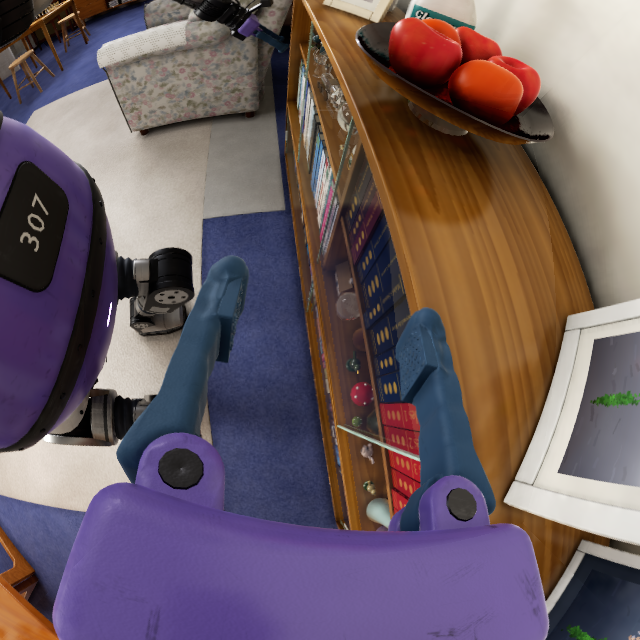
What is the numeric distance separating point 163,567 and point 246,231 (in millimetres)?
1179

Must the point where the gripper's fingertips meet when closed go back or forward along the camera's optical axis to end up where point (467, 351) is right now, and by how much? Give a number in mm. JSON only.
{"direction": "forward", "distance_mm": 73}

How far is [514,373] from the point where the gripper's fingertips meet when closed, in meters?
0.180

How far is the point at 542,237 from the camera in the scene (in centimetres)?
25.6

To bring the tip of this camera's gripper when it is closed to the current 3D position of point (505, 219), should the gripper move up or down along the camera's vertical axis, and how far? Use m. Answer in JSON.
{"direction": "up", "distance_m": 0.098}

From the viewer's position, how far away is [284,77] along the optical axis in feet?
4.749

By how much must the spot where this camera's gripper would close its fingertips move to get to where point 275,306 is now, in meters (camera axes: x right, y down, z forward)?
(-0.159, -0.043, 0.908)

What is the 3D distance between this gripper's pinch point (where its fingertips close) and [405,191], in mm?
170

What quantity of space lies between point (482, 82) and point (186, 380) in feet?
0.959

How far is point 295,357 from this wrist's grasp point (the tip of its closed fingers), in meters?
0.882

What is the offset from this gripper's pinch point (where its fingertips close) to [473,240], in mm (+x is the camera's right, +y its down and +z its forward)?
(134, -67, 103)

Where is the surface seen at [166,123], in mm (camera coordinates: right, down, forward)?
(-787, -1008, 1171)

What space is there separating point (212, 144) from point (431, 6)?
49.81 inches

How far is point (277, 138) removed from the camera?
4.155 ft

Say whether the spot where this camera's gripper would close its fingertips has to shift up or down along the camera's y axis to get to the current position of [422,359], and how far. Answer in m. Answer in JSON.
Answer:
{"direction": "down", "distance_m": 0.019}

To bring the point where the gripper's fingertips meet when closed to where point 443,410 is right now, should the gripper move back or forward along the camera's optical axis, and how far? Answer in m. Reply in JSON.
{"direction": "back", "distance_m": 0.047}

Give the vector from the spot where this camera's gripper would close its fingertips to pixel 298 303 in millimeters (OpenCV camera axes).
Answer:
(-79, -54, 921)

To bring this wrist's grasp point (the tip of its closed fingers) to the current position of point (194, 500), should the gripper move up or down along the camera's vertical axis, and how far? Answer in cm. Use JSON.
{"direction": "down", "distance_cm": 3.8}

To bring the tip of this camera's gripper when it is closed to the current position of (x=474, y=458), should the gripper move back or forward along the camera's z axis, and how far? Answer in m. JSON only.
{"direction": "back", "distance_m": 0.062}

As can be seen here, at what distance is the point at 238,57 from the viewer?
3.003ft
